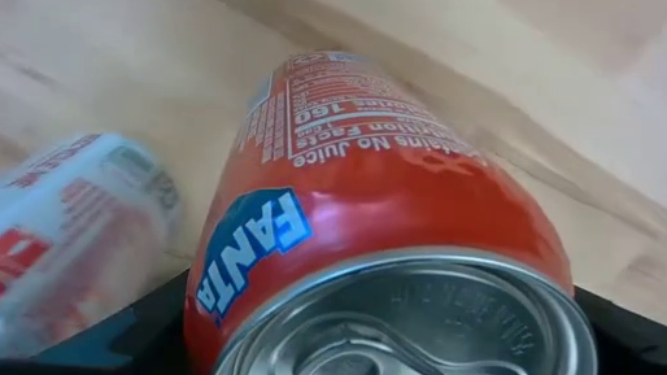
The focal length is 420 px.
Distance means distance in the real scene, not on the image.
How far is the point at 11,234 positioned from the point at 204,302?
3.15 inches

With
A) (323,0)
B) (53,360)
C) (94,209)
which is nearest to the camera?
(53,360)

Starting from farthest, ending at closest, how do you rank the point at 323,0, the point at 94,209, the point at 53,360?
1. the point at 323,0
2. the point at 94,209
3. the point at 53,360

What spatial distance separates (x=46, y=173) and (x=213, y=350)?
116 millimetres

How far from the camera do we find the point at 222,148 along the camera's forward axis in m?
0.203

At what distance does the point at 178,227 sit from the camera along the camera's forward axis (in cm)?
21.8

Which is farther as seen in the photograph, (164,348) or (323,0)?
(323,0)

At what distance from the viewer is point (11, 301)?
0.098 m

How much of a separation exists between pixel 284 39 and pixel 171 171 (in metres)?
0.084

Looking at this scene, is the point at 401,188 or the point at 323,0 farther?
the point at 323,0

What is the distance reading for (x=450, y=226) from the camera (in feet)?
0.203

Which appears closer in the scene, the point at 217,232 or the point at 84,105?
the point at 217,232

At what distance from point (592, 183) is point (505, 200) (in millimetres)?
178

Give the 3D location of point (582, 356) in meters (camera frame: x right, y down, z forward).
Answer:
(0.040, 0.027, 0.066)

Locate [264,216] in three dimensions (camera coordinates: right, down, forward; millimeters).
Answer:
(-11, 5, 66)

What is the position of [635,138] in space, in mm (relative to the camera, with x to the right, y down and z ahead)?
(146, -24, 206)

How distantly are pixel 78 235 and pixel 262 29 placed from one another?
111 mm

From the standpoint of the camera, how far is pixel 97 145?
17.1 centimetres

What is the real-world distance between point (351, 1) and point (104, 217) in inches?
5.12

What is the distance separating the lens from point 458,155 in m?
0.074

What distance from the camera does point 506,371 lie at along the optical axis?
0.072 metres

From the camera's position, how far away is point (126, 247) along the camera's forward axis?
14.8 cm

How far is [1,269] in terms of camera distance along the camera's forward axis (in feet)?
0.332
